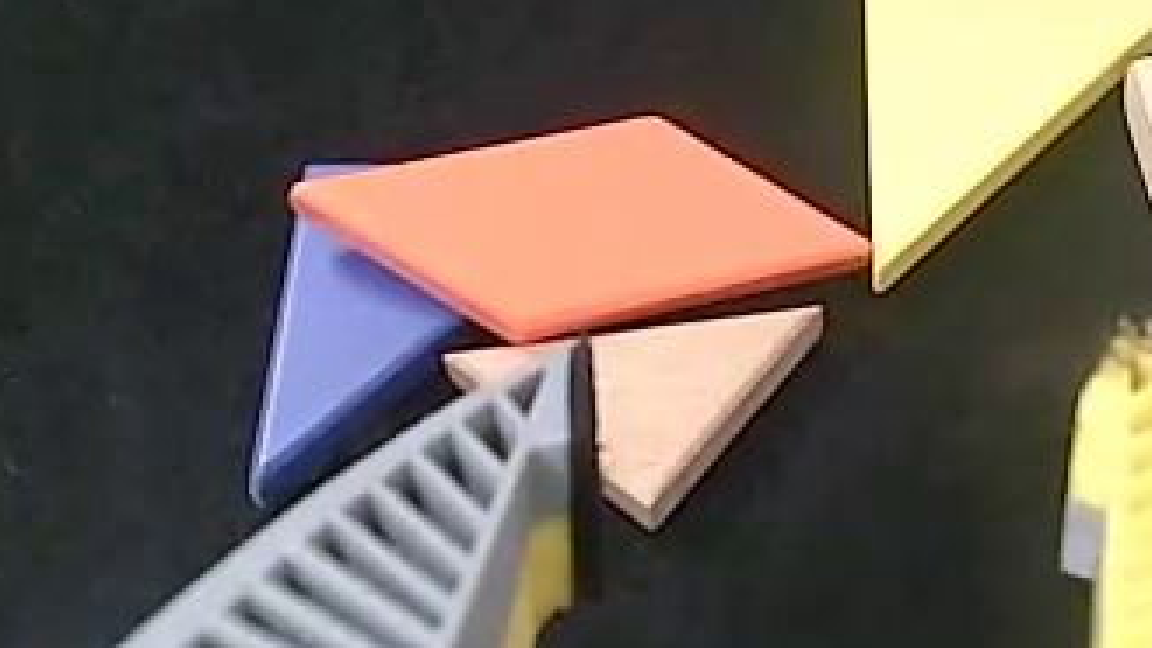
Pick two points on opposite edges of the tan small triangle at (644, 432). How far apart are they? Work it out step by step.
Physical size ≈ 2.4 cm
Edges: (632, 332), (657, 526)
Size in pixels = √((657 − 632)² + (526 − 332)²) = 196 px
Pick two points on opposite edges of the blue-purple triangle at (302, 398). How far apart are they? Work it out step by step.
Physical size ≈ 3.1 cm
Edges: (250, 483), (385, 267)
Size in pixels = √((385 − 250)² + (483 − 267)²) = 255 px
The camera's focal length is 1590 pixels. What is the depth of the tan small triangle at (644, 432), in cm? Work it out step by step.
Distance from the camera = focal length × physical size ÷ size in pixels = 1590 × 2.4 ÷ 196 = 19.5 cm
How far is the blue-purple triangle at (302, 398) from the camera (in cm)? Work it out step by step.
Distance from the camera = focal length × physical size ÷ size in pixels = 1590 × 3.1 ÷ 255 = 19.3 cm
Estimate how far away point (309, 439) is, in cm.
19.6
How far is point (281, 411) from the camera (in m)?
0.198
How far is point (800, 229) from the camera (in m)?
0.206
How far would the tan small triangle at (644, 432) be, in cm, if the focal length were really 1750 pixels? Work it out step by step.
Distance from the camera = focal length × physical size ÷ size in pixels = 1750 × 2.4 ÷ 196 = 21.4 cm
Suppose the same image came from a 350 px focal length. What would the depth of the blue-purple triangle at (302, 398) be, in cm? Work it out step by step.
Distance from the camera = focal length × physical size ÷ size in pixels = 350 × 3.1 ÷ 255 = 4.3 cm
